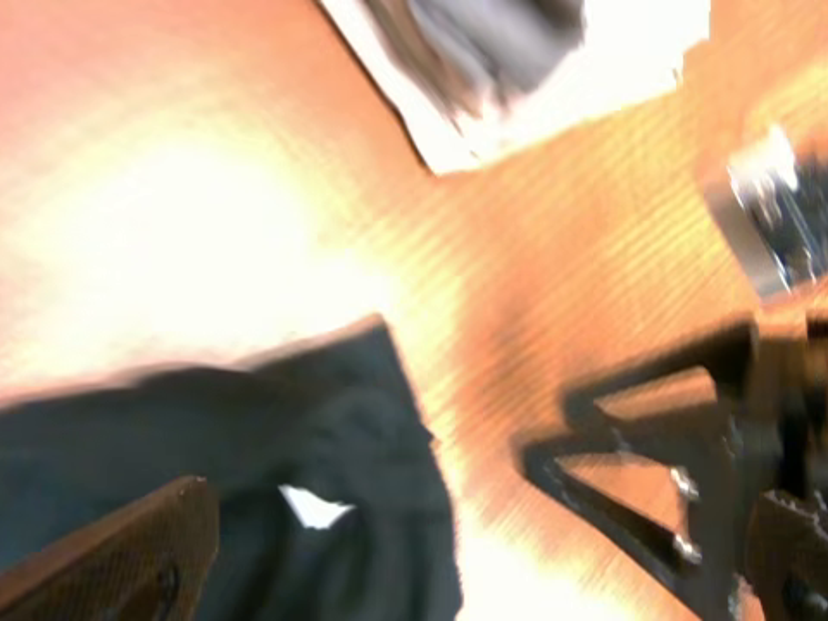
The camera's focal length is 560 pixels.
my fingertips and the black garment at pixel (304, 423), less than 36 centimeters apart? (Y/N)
Y
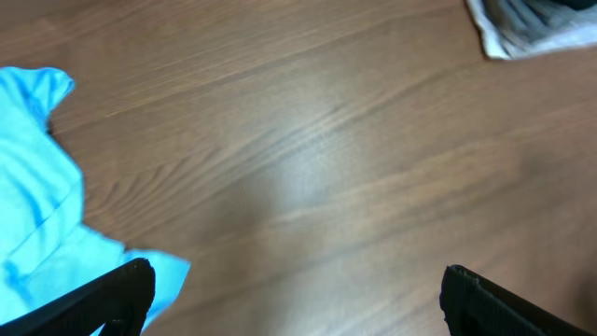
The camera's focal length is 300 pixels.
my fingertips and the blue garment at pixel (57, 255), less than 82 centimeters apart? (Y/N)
Y
